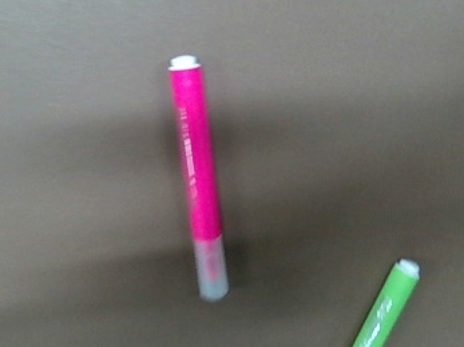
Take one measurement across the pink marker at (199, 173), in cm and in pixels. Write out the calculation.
Physical size: about 13.7 cm
Edge pixels: (183, 56), (216, 299)
Size in pixels = sqrt((216 - 183)^2 + (299 - 56)^2) = 245 px
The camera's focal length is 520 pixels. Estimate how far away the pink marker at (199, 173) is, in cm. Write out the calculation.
Distance = focal length * physical size / size in pixels = 520 * 13.7 / 245 = 29.1 cm
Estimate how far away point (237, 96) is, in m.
0.271
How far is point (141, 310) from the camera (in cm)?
29.9
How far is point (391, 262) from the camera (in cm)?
30.7
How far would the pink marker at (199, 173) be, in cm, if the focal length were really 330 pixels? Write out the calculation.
Distance = focal length * physical size / size in pixels = 330 * 13.7 / 245 = 18.5 cm
